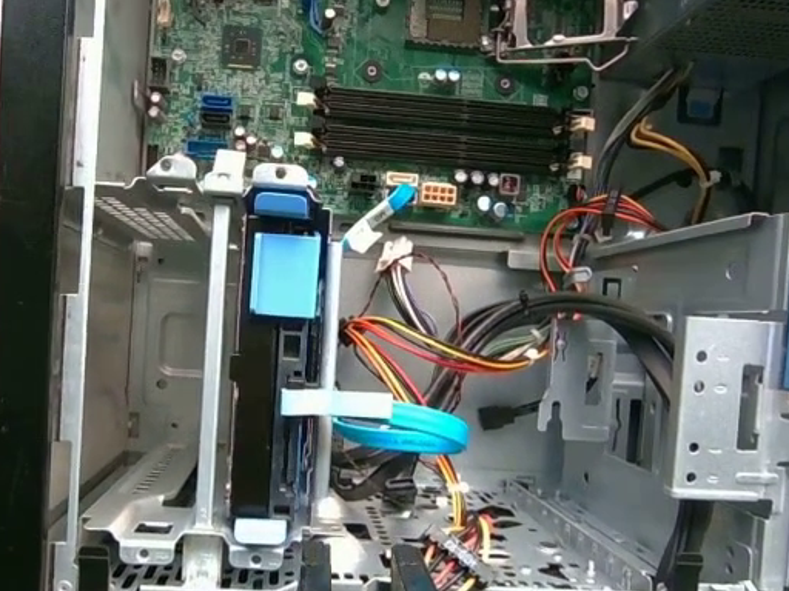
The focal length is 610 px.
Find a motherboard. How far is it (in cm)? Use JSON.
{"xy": [355, 71], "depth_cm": 33.5}
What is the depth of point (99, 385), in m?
0.277
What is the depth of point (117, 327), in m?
0.312
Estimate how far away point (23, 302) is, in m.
0.175
